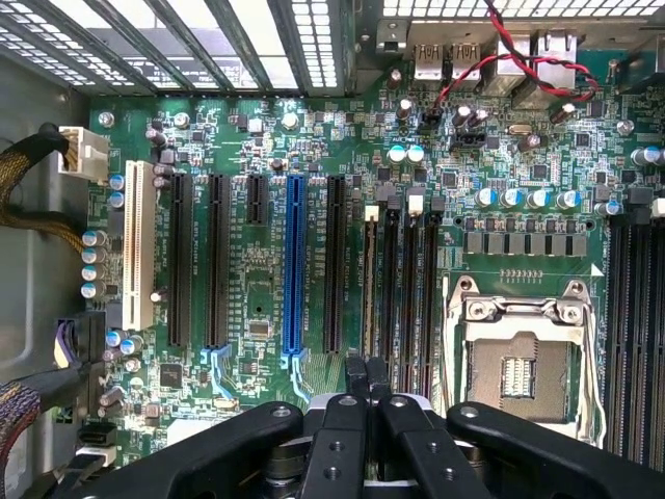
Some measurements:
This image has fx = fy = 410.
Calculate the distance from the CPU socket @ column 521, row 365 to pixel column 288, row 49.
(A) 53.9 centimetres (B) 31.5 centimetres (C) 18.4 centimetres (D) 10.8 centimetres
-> C
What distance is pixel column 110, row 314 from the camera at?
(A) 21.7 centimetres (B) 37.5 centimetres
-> A
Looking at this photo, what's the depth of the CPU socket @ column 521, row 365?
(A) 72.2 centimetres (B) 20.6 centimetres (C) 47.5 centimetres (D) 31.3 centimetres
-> B
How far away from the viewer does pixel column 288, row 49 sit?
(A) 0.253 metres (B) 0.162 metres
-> B
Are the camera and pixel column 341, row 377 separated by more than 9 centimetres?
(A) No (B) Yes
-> B
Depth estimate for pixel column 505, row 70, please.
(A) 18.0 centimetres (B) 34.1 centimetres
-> A
